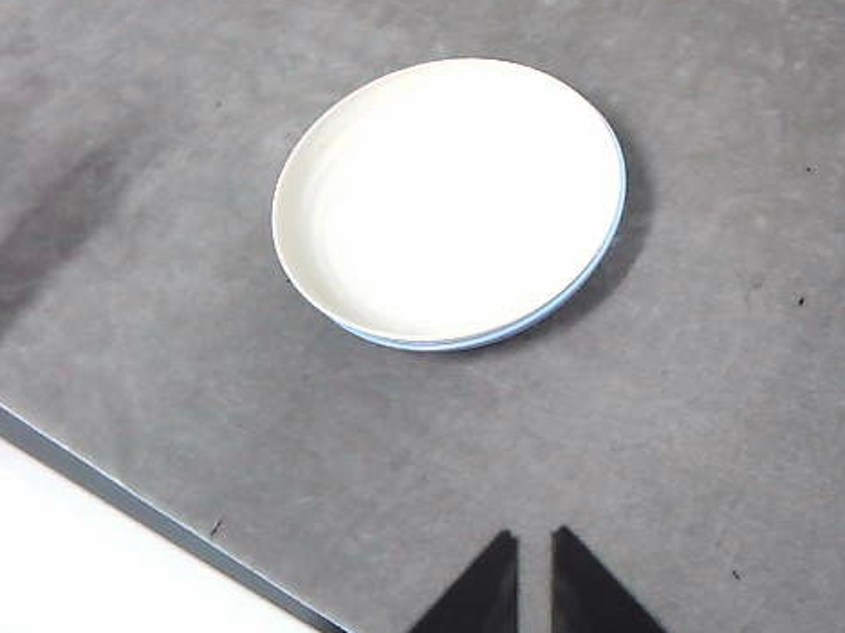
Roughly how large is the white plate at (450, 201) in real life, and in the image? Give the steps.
True span ≈ 20.6 cm
Edge pixels: (273, 204), (622, 204)
Span in the image = 622 − 273 = 349 px
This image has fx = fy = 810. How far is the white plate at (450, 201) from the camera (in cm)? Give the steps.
Distance = focal length × true span / span in the image = 810 × 20.6 / 349 = 47.8 cm
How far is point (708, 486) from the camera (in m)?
0.389
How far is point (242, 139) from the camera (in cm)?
57.1
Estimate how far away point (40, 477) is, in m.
0.473
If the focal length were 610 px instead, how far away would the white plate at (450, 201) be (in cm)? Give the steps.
Distance = focal length × true span / span in the image = 610 × 20.6 / 349 = 36.0 cm
